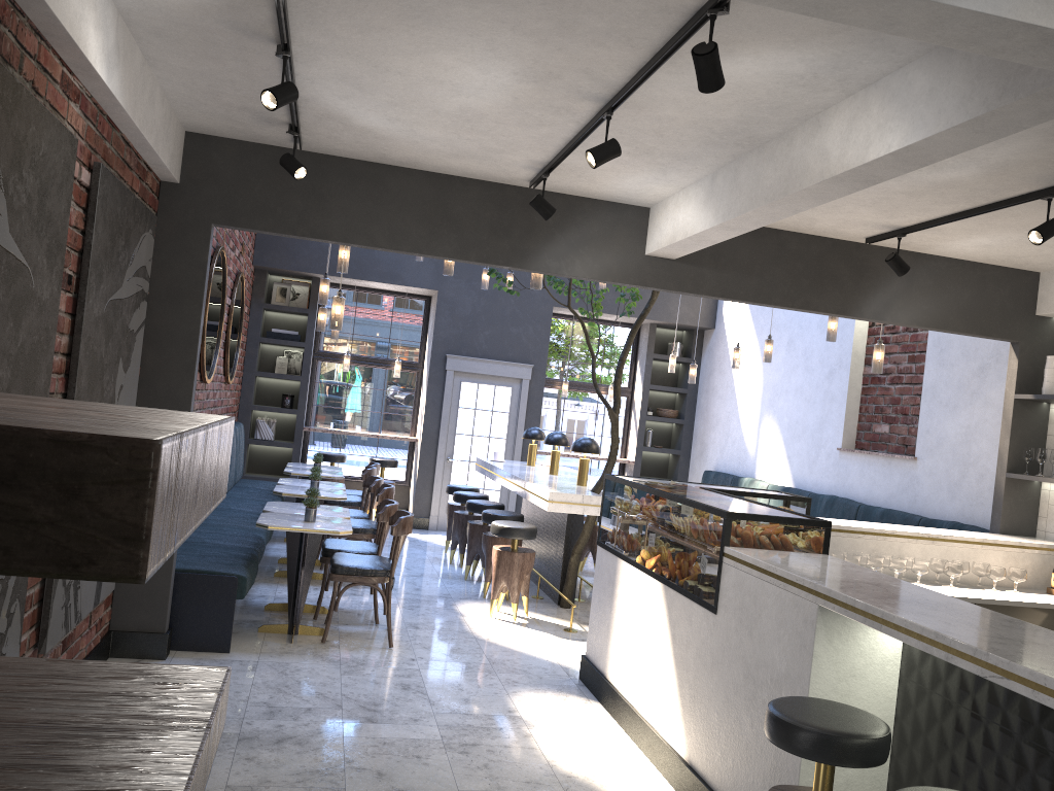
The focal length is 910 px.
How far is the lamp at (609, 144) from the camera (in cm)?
395.8
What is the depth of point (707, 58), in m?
2.847
